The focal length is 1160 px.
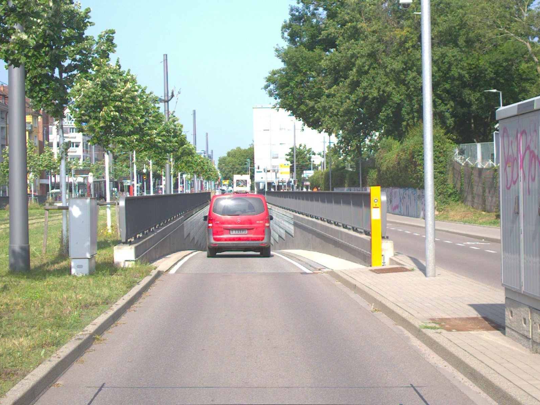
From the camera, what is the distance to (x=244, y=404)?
8.49 m

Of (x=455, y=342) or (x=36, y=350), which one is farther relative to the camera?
(x=455, y=342)

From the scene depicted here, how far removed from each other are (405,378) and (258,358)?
64.4 inches

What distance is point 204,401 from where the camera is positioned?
8.61 meters

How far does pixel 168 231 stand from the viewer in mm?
33923

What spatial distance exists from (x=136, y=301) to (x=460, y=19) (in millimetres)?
64542

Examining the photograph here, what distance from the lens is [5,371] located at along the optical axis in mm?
8883

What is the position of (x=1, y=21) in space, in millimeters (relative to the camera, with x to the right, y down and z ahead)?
(-3618, -2425, 15556)

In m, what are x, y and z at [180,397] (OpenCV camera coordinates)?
(-0.69, 1.47, 8.81)

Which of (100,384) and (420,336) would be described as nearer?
(100,384)

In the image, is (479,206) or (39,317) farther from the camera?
(479,206)

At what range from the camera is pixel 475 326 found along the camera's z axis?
1266 centimetres

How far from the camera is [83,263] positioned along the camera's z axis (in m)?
20.6

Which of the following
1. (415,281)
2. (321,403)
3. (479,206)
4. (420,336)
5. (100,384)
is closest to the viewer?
(321,403)

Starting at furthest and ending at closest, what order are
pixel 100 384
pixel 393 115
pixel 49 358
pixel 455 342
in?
pixel 393 115
pixel 455 342
pixel 49 358
pixel 100 384

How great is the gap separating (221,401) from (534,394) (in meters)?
2.29

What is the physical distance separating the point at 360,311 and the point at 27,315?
15.0ft

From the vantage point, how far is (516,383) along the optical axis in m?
8.72

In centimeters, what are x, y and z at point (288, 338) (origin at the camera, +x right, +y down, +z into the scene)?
(20, 145, 1240)

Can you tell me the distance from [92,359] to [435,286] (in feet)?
27.3

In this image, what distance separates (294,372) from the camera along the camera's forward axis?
10040mm

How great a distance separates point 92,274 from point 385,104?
5964cm

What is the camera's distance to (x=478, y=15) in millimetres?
74697
